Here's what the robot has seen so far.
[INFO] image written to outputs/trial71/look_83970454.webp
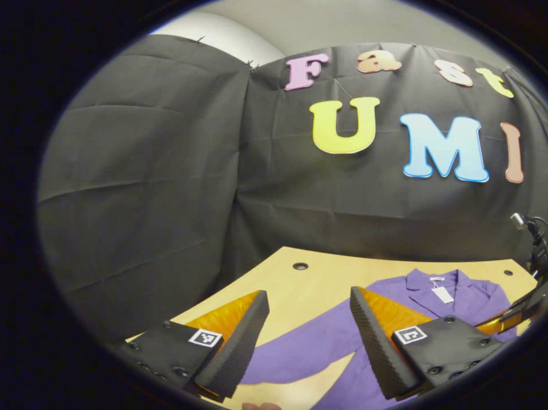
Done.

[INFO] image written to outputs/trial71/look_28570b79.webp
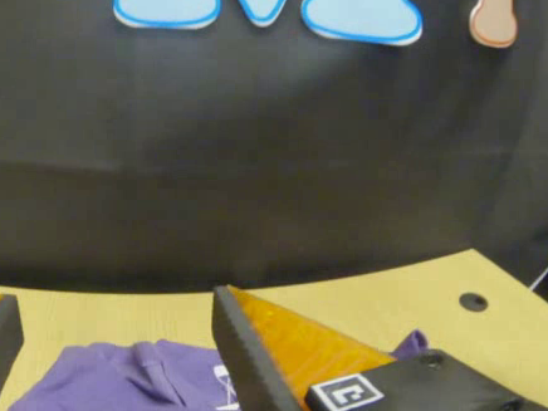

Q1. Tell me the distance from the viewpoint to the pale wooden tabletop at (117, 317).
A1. 47.9 centimeters.

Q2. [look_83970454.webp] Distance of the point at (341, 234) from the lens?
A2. 80.2 centimeters.

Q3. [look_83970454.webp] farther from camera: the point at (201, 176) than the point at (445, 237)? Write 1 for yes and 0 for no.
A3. 1

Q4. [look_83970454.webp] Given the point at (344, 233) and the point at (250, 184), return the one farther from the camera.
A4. The point at (250, 184).

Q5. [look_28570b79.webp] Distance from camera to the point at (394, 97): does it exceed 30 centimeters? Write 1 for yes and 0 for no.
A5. 1

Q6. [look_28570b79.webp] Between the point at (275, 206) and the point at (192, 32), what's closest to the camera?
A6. The point at (192, 32).

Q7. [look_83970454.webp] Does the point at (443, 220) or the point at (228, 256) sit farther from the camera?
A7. The point at (228, 256).

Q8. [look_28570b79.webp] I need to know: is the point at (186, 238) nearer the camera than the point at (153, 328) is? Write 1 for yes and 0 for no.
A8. 0

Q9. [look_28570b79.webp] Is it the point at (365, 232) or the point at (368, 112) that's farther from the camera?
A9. The point at (365, 232).

